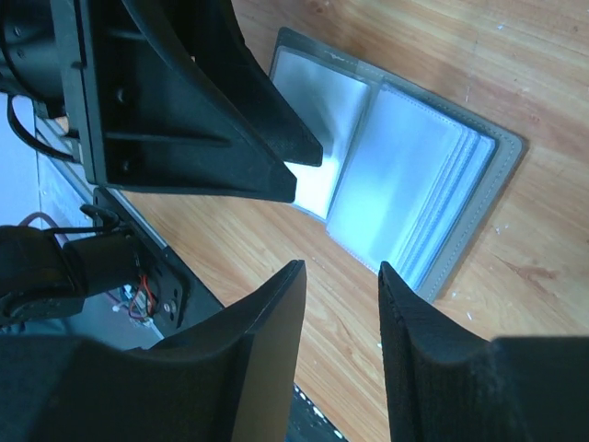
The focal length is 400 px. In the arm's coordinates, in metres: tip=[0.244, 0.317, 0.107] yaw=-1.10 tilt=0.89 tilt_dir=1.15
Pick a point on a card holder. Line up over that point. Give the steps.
Card holder: pixel (402, 189)
Spot straight below the gripper: (431, 232)
Offset right in the image ≈ -0.016 m
Offset up in the image ≈ 0.022 m
Image right, in the arm's axes = (cos(yaw), sin(yaw)) = (cos(-1.10), sin(-1.10)) = (0.454, -0.891)
Image up, in the arm's axes = (-sin(yaw), cos(yaw)) = (0.891, 0.454)
Move = offset right × image right + offset up × image up = -0.016 × (0.454, -0.891) + 0.022 × (0.891, 0.454) = (0.012, 0.024) m
New position = tip + move = (0.244, 0.317) + (0.012, 0.024) = (0.256, 0.341) m
Length of the move = √(0.012² + 0.024²) = 0.027 m
Lined up before the move (within 0.02 m)? 0.027 ≥ 0.02, so no
